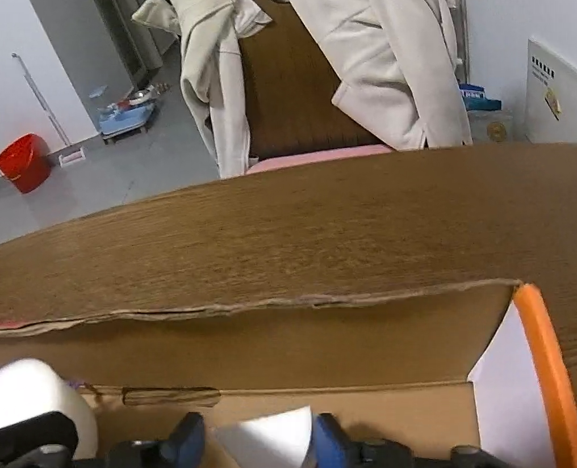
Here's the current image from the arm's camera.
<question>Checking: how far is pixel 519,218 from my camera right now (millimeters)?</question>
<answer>I'd estimate 248 mm.</answer>
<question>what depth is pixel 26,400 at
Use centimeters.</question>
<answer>12.7 cm, roughly.</answer>
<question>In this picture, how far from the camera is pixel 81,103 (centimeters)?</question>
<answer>Roughly 227.1 cm from the viewpoint.</answer>
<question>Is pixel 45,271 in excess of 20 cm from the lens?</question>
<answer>Yep.</answer>
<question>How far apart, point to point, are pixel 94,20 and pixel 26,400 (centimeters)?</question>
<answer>roughly 315.7 cm</answer>
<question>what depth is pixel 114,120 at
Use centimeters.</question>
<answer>Looks like 243.0 cm.</answer>
